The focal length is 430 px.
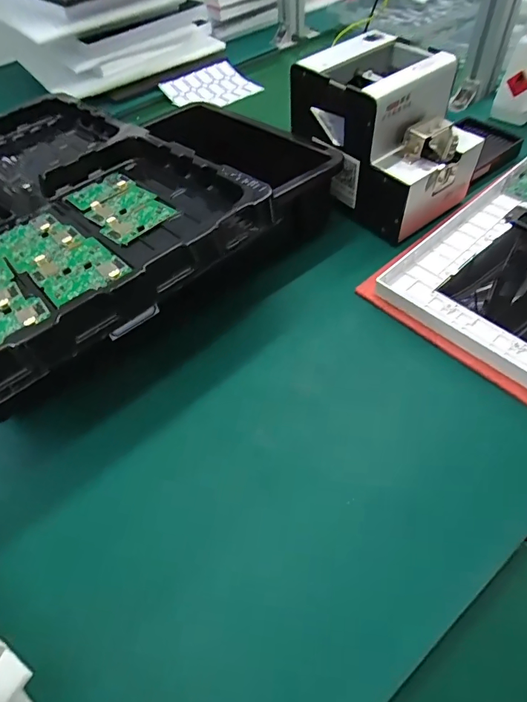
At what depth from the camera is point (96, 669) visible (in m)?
0.279

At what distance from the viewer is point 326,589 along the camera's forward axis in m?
0.320

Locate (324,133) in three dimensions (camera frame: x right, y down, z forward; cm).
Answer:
(6.8, -24.0, 47.5)

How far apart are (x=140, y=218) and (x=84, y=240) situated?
0.182 ft

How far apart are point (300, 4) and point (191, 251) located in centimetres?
85.3

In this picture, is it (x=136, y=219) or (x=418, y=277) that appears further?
(x=418, y=277)

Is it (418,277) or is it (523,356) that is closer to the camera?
(523,356)

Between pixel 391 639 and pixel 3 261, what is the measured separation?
17.21 inches

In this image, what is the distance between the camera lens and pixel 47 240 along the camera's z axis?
40.4 cm

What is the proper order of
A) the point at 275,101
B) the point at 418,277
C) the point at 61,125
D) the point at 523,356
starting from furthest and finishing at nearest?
the point at 275,101 → the point at 61,125 → the point at 418,277 → the point at 523,356

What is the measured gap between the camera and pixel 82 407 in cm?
37.4

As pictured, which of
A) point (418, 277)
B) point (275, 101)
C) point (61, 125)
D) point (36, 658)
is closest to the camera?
point (36, 658)

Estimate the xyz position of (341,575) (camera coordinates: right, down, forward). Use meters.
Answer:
(0.059, 0.170, 0.327)

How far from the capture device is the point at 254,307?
0.444 metres

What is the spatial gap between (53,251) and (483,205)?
0.471m

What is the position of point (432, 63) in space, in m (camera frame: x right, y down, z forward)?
(0.171, -0.291, 0.435)

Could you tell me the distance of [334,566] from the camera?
0.332 metres

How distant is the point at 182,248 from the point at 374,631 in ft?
1.013

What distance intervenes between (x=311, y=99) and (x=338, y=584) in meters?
0.466

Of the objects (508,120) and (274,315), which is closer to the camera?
(274,315)

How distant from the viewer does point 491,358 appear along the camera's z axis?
38.2cm

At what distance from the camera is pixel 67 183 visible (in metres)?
0.467

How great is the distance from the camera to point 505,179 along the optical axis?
0.525 meters
